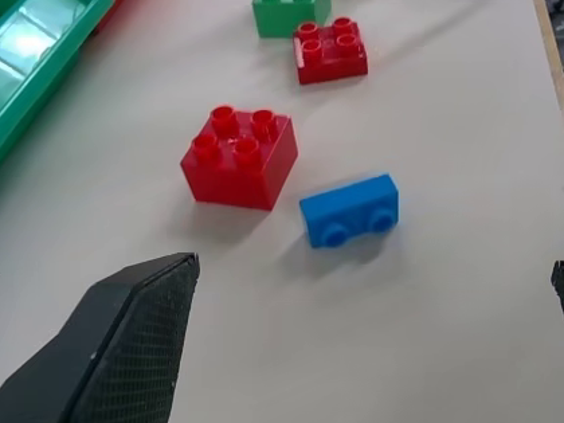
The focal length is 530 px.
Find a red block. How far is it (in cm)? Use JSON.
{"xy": [238, 164], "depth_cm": 18.5}
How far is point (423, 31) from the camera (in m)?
0.25
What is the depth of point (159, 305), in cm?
8.1
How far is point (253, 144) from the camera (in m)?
0.19
